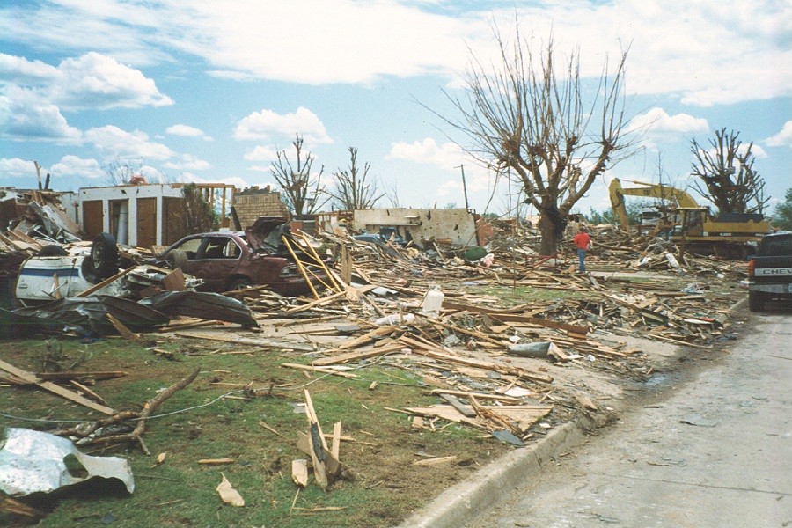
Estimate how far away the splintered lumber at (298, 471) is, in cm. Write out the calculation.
Opposite edges: (300, 459), (300, 486)
True span ~ 19.5 cm
Span in pixels = 486 - 459 = 27 px
Focal length ~ 660 px
Distance = focal length * true span / span in pixels = 660 * 19.5 / 27 = 476.7 cm
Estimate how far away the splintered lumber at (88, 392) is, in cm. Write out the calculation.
Opposite edges: (69, 380), (107, 404)
True span ~ 42.1 cm
Span in pixels = sqrt((107 - 69)**2 + (404 - 380)**2) = 45 px
Distance = focal length * true span / span in pixels = 660 * 42.1 / 45 = 617.5 cm
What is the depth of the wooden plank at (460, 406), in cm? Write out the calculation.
Opposite edges: (440, 394), (475, 416)
True span ~ 43.4 cm
Span in pixels = sqrt((475 - 440)**2 + (416 - 394)**2) = 41 px
Distance = focal length * true span / span in pixels = 660 * 43.4 / 41 = 698.6 cm
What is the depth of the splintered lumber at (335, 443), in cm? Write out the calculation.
Opposite edges: (338, 421), (335, 459)
True span ~ 30.2 cm
Span in pixels = sqrt((338 - 335)**2 + (459 - 421)**2) = 38 px
Distance = focal length * true span / span in pixels = 660 * 30.2 / 38 = 524.5 cm
